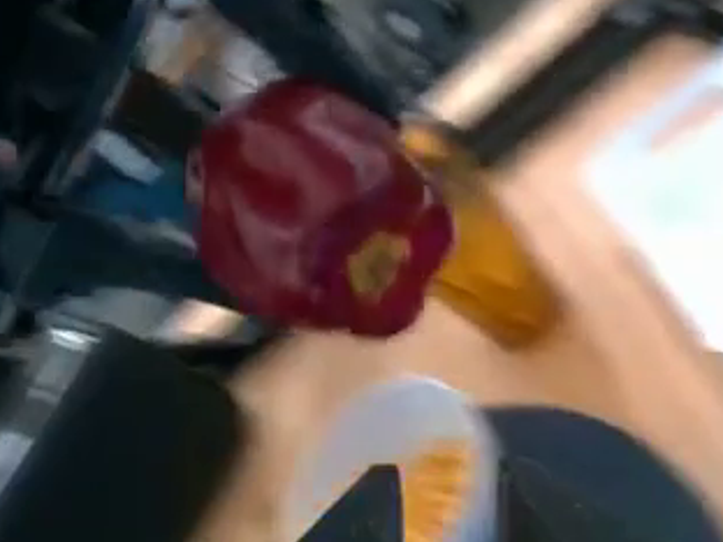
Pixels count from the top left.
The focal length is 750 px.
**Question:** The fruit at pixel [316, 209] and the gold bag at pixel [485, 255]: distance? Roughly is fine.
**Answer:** 30 cm

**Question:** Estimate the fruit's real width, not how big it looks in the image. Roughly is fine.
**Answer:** 7 cm

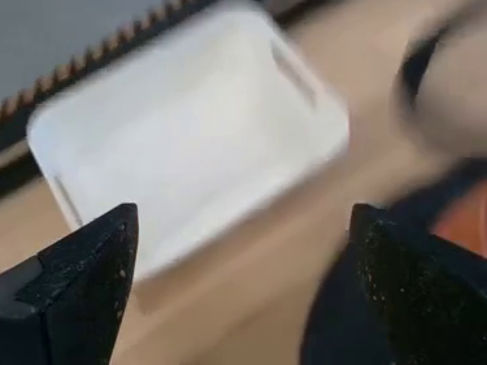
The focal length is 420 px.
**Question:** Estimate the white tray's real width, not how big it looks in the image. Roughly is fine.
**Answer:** 20 cm

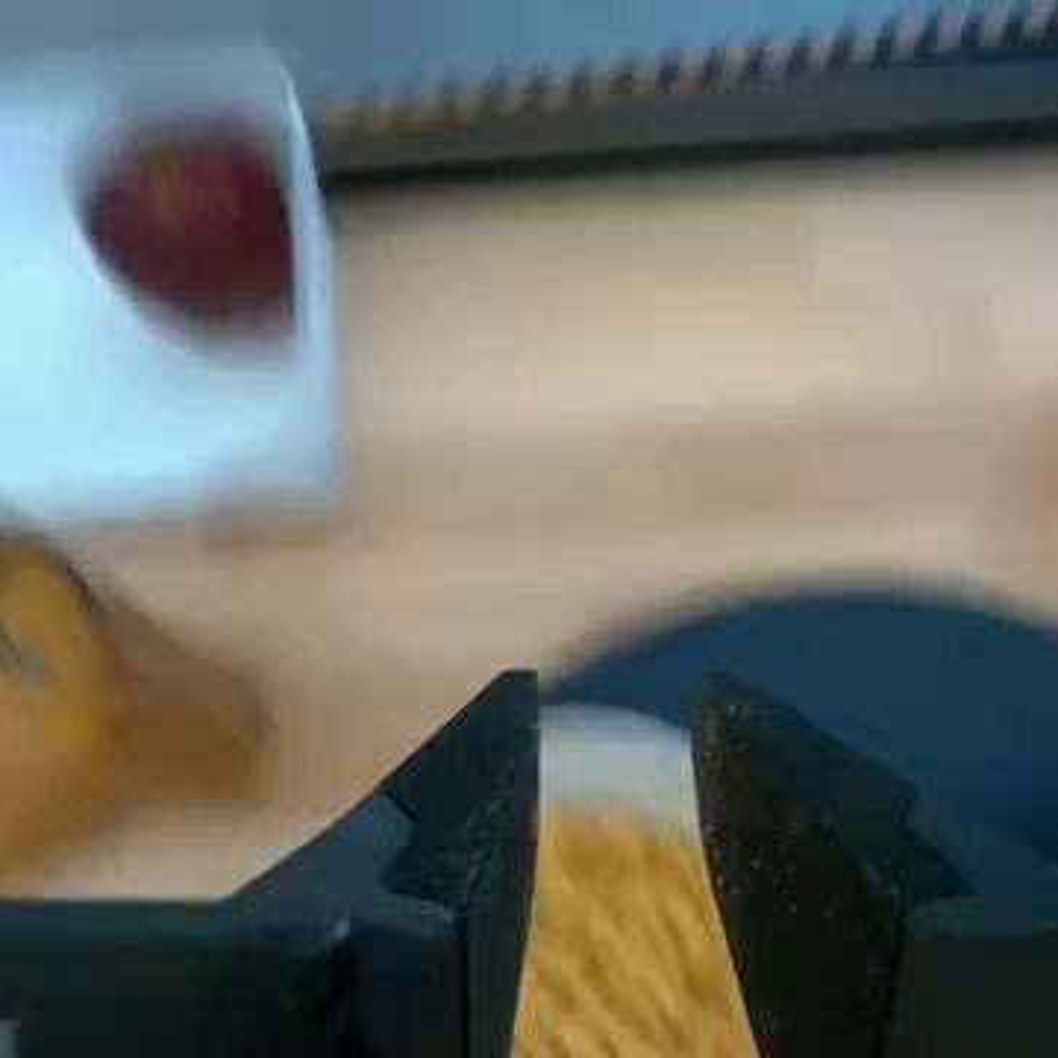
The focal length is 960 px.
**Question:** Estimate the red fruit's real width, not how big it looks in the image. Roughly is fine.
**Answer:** 6 cm

